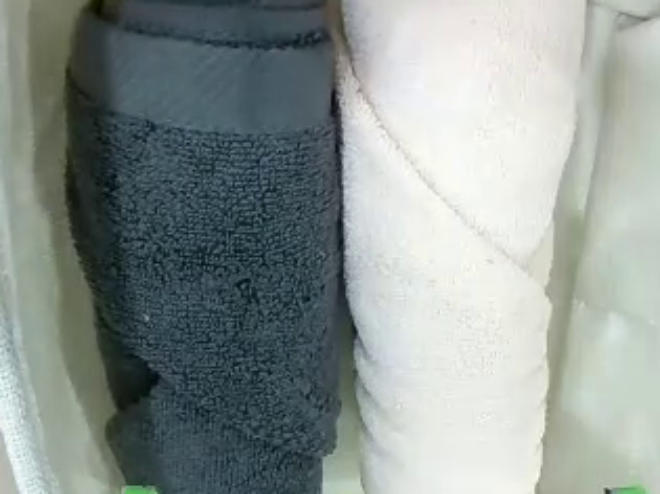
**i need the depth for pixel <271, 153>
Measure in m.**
0.197

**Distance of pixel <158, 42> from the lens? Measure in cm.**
18.0

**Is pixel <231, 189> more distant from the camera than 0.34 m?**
No

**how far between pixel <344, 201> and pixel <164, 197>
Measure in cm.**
5.4

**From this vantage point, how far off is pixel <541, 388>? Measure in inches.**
9.8

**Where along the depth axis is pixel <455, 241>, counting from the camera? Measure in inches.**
8.5

